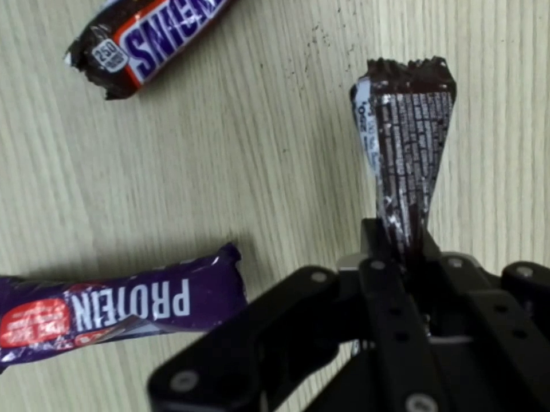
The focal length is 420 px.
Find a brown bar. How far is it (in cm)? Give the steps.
Position in the image: (409, 148)
Opposite edges: (402, 63), (408, 258)
Apparent size = sqrt((408 - 402)**2 + (258 - 63)**2) = 195 px
Physical size ~ 6.4 cm
Depth = focal length * physical size / apparent size = 420 * 6.4 / 195 = 13.8 cm
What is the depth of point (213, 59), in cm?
20.4
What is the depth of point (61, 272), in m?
0.22
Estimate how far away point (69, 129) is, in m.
0.21
